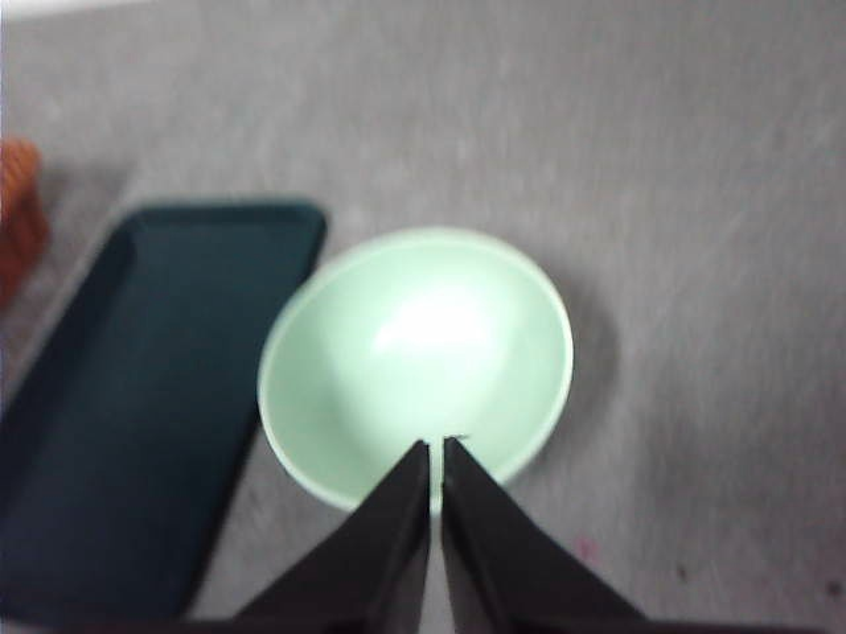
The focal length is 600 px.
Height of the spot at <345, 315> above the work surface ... 2.4 centimetres.
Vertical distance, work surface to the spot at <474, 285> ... 1.9 centimetres.
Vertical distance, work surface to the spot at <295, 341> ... 3.8 centimetres.
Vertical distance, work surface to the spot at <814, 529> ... 0.0 centimetres.
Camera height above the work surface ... 26.3 centimetres.
